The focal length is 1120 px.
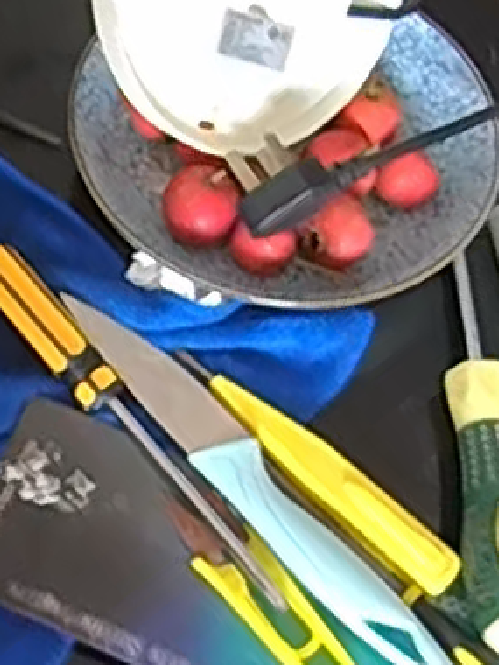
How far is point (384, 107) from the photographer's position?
47.3cm

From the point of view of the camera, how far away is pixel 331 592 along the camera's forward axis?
0.40m

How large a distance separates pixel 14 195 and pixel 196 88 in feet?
0.29

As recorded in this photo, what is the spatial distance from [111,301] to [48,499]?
81 mm

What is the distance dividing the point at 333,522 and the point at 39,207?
0.17 metres

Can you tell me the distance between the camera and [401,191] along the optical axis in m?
0.47

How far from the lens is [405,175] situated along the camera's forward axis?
0.47 meters

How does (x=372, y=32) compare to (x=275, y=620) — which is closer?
(x=275, y=620)

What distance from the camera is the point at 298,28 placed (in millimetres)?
437

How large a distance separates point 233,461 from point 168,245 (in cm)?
9.7

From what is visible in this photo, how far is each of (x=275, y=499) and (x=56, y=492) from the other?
7.9 cm

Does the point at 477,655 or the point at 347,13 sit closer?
the point at 477,655

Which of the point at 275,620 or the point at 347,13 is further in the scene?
the point at 347,13

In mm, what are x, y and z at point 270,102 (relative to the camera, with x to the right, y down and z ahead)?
(8, -94, 450)

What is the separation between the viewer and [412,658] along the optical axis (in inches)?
15.37

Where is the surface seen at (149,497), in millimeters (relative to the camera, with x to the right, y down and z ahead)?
(-37, 60, 412)

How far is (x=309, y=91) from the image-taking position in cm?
46.9

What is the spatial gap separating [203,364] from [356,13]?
0.516ft

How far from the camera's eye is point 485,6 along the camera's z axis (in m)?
0.56

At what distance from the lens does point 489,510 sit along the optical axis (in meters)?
0.41

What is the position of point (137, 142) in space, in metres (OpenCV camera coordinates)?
(-0.048, -0.082, 0.476)
